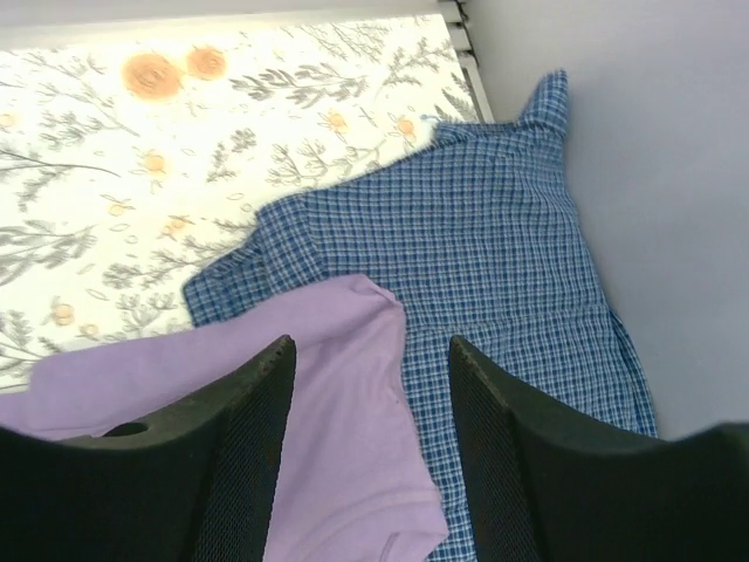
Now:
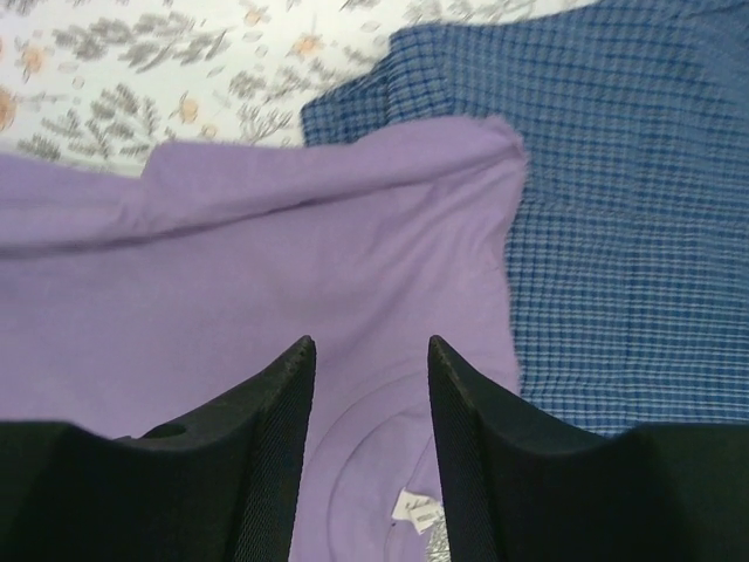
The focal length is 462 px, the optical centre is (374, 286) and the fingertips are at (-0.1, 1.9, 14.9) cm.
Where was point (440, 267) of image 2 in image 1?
[346, 415]
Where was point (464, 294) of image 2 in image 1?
[373, 434]
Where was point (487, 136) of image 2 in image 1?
[362, 296]
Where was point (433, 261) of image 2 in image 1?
[338, 412]
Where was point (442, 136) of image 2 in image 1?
[323, 302]
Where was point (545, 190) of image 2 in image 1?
[425, 316]
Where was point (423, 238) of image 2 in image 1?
[324, 395]
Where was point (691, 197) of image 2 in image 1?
[543, 294]
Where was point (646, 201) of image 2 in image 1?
[510, 306]
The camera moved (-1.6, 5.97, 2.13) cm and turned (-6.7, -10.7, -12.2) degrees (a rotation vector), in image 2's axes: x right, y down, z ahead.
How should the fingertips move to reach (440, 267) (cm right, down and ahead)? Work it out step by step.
Match in image 1: (346, 415)
Lens distortion: small
Corrected for the turn = (346, 415) rotated by (6.7, 10.7, 12.2) degrees = (411, 359)
Shift in y = 359 - 267 = 92 px
Pixels from centre = 359 - 286 = 73 px
Depth = (focal length * move down - pixels from centre * move ahead) / shift = (462 * 5.97 - 73 * 2.13) / 92 = (2758.14 - 155.49) / 92 = 2602.65 / 92 = 28.3 cm
Right of the camera = (x - centre x) * depth / focal length = (440 - 374) * 28.3 / 462 = 4.0 cm
Down from the camera = (y - centre y) * depth / focal length = (267 - 286) * 28.3 / 462 = -1.2 cm
From the fingertips = (right, down, depth) - fingertips = (4.0, -1.2, 28.3) - (-0.1, 1.9, 14.9) = (4.1, -3.1, 13.4) cm
Between the fingers? no
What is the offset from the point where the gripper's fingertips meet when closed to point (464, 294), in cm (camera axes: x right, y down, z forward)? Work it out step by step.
Match in image 1: (373, 434)
Lens distortion: small
Corrected for the turn = (373, 434) rotated by (6.7, 10.7, 12.2) degrees = (433, 383)
Shift in y = 383 - 294 = 89 px
Pixels from centre = 383 - 286 = 97 px
Depth = (focal length * move down - pixels from centre * move ahead) / shift = (462 * 5.97 - 97 * 2.13) / 89 = (2758.14 - 206.61) / 89 = 2551.53 / 89 = 28.7 cm
Right of the camera = (x - centre x) * depth / focal length = (464 - 374) * 28.7 / 462 = 5.6 cm
Down from the camera = (y - centre y) * depth / focal length = (294 - 286) * 28.7 / 462 = 0.5 cm
From the fingertips = (right, down, depth) - fingertips = (5.6, 0.5, 28.7) - (-0.1, 1.9, 14.9) = (5.7, -1.4, 13.8) cm
Between the fingers? no
